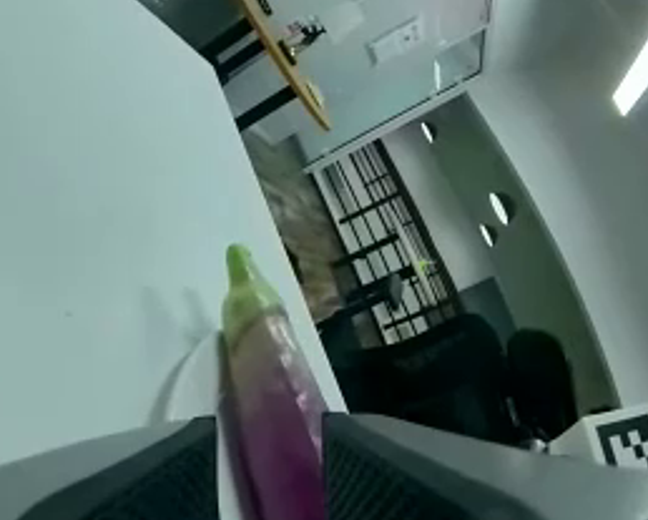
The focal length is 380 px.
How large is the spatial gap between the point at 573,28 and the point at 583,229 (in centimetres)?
190.3

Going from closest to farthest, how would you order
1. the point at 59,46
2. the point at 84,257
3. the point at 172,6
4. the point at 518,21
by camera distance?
1. the point at 84,257
2. the point at 59,46
3. the point at 172,6
4. the point at 518,21

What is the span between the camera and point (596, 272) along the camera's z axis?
3408 millimetres

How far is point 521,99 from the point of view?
3748mm

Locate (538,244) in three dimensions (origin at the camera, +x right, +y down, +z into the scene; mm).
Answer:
(2346, -141, 3970)

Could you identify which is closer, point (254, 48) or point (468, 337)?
point (468, 337)

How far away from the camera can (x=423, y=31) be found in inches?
111.68

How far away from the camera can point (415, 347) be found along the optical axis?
1082mm

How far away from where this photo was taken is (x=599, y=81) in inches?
124.50

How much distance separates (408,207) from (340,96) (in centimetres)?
147.0

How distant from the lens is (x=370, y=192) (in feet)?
14.04

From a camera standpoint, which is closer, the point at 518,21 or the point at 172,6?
the point at 172,6

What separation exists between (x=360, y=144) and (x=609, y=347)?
128.37 inches

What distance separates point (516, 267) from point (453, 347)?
3.52m

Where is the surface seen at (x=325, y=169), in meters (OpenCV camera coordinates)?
(0.028, -1.065, 4.409)

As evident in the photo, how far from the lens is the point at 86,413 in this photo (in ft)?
0.34

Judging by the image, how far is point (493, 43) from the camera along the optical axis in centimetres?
335.4

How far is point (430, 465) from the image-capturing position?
0.07 meters

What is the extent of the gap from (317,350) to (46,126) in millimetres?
252

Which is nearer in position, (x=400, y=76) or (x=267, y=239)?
(x=267, y=239)

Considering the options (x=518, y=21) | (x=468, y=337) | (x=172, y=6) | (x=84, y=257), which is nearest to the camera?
(x=84, y=257)

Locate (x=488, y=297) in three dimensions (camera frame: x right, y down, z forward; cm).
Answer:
(188.0, 43.8, 427.2)

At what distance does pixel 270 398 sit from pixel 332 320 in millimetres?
1284
